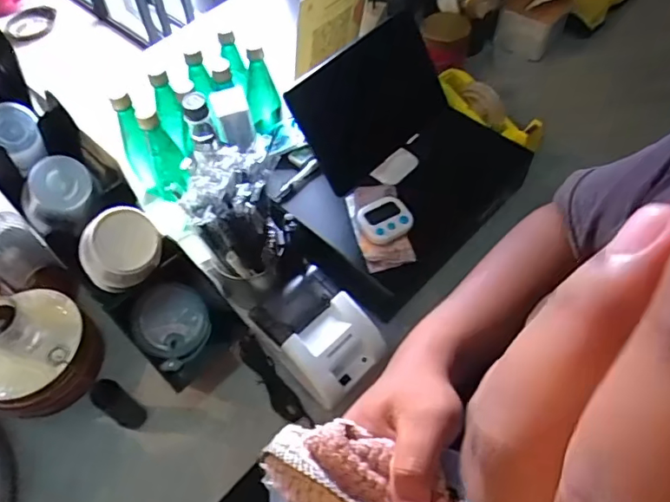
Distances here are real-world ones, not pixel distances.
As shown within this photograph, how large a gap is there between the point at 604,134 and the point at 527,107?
168 mm

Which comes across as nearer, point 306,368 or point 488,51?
point 306,368

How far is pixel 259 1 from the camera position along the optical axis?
1.20 metres

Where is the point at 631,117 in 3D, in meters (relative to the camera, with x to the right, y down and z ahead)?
(0.605, -0.274, 1.099)

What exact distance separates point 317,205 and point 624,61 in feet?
2.45

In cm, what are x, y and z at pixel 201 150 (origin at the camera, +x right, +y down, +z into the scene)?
(-16.2, -12.3, 63.6)

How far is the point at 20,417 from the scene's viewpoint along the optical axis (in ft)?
2.25

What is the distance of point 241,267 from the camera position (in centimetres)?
66.7

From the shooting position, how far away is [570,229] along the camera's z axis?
1.461 feet

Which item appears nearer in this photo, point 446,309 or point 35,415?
point 446,309

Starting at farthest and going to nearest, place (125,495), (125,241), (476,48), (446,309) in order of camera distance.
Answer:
(476,48)
(125,495)
(125,241)
(446,309)

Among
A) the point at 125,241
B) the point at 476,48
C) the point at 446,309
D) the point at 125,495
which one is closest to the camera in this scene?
the point at 446,309

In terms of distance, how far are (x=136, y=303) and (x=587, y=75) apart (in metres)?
0.97

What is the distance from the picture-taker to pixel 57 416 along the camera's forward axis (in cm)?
69.5

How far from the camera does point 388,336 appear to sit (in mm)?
731

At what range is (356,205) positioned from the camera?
736 millimetres

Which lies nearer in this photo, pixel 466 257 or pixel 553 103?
pixel 466 257

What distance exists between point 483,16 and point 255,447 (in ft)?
2.85

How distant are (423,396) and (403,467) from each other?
0.151 feet

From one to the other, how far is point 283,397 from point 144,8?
2170 mm

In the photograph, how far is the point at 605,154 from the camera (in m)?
1.10

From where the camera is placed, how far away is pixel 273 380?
0.72m

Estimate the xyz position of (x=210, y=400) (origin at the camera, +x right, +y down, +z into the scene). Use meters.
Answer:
(-0.166, 0.200, 0.706)
